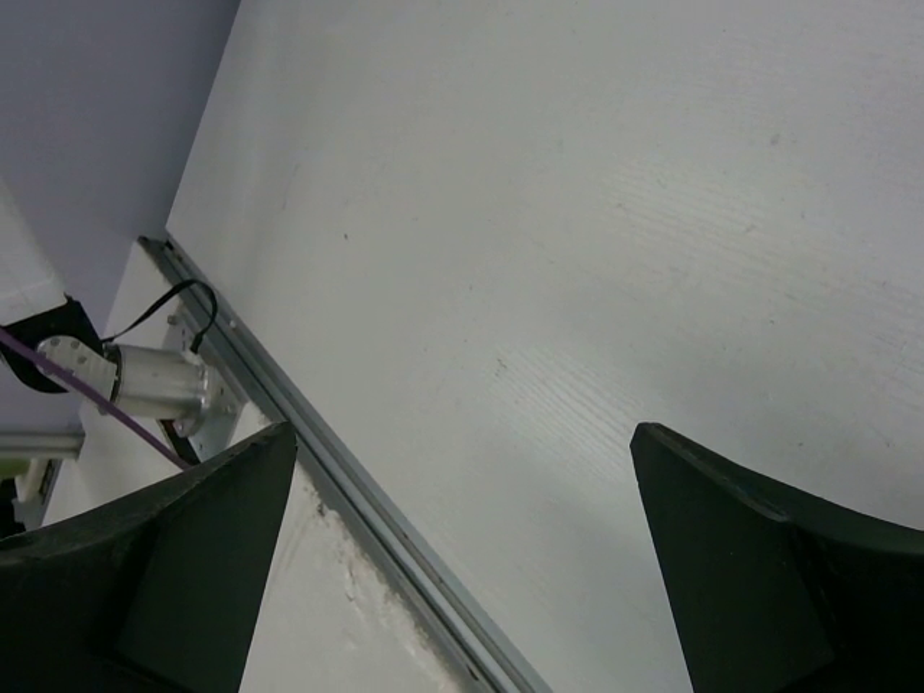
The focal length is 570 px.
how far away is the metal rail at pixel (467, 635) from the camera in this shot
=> around 30.4 centimeters
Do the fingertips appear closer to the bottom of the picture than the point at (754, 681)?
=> no
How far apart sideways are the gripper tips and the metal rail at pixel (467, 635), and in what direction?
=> 0.1 centimeters right
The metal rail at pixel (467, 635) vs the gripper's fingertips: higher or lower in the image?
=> lower
